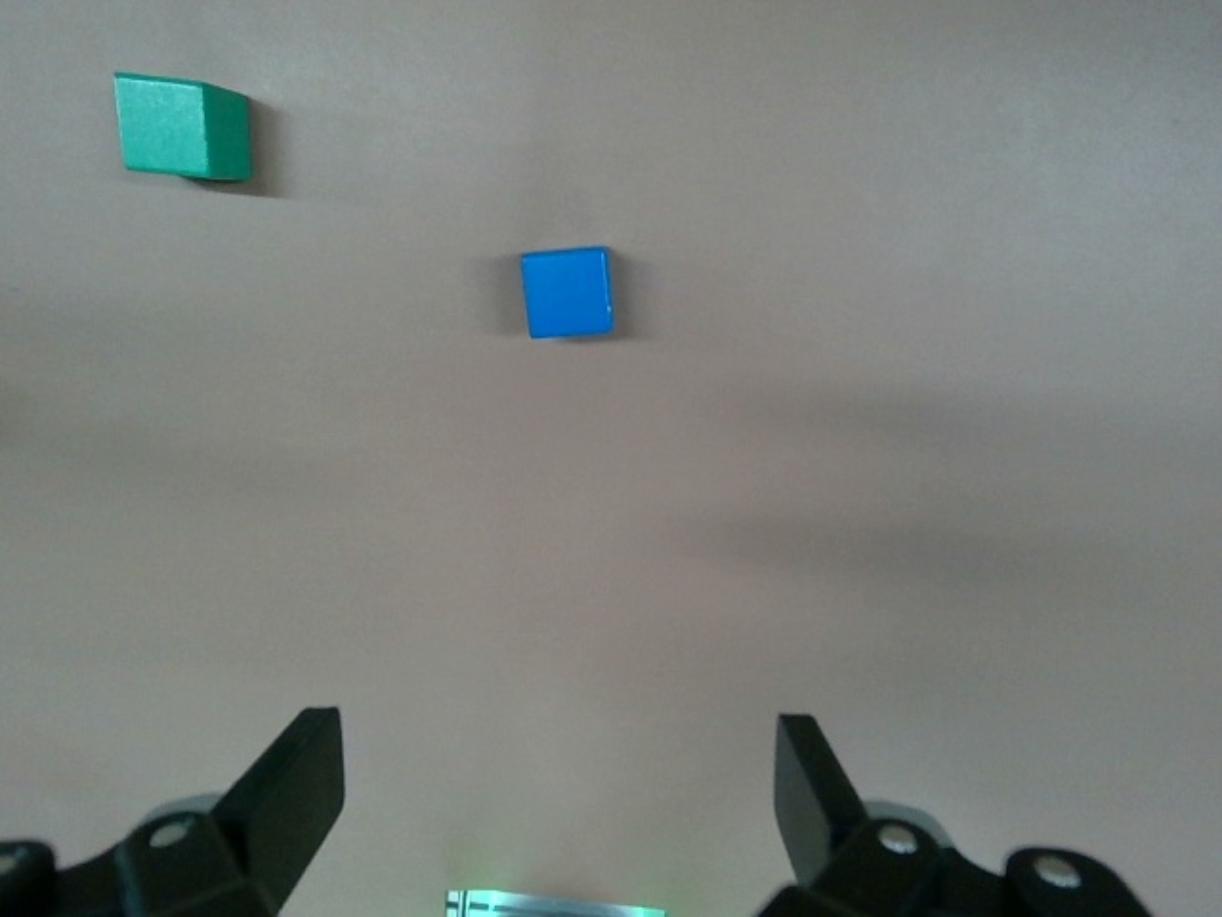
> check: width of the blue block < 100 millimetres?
yes
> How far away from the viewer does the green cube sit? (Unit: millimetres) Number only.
403
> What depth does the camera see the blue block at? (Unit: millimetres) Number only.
434
